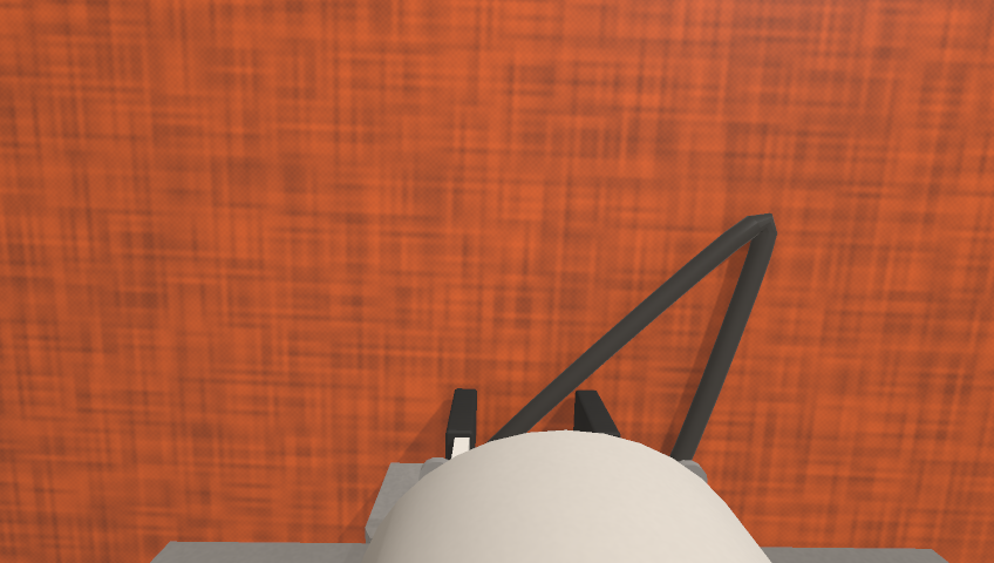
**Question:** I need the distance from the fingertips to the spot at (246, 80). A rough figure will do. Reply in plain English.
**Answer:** The straight-line distance between the gripper tips and the spot at (246, 80) is 5 inches.

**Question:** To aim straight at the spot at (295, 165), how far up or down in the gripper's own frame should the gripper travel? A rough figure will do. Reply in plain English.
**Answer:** In the tool frame, the up-or-down offset from the tool line to the spot at (295, 165) is 3 inches up.

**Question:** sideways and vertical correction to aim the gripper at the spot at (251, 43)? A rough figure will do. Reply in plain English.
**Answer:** For the TCP to aim directly at the spot at (251, 43), the required in-plane correction is 3 inches to the left and 4 inches up.

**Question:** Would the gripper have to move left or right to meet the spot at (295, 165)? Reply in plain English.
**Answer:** Measured against the claw, the spot at (295, 165) lies left.

